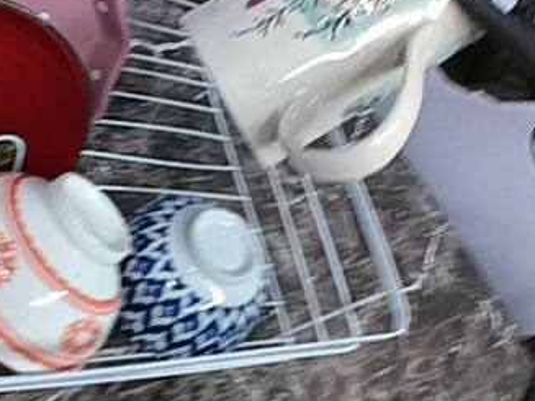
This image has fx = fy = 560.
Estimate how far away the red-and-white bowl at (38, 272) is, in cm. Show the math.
Actual size ≈ 8.9 cm
Opposite edges: (33, 373), (43, 178)
Apparent size = √((43 − 33)² + (373 − 178)²) = 195 px
Depth = focal length × actual size / apparent size = 560 × 8.9 / 195 = 25.6 cm
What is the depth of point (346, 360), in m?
0.464
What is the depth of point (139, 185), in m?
0.427
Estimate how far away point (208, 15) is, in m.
0.251
